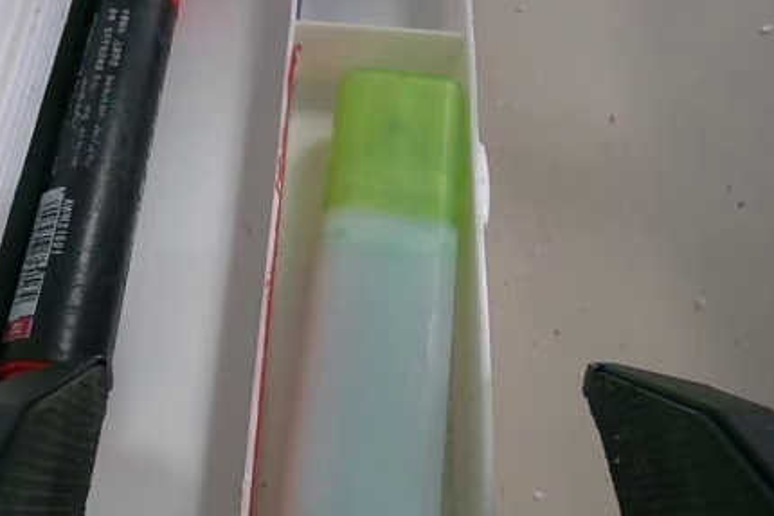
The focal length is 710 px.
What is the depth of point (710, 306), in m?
0.137
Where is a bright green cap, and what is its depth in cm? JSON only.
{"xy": [400, 123], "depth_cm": 13.2}
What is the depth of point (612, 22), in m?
0.166
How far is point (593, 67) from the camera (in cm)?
16.1
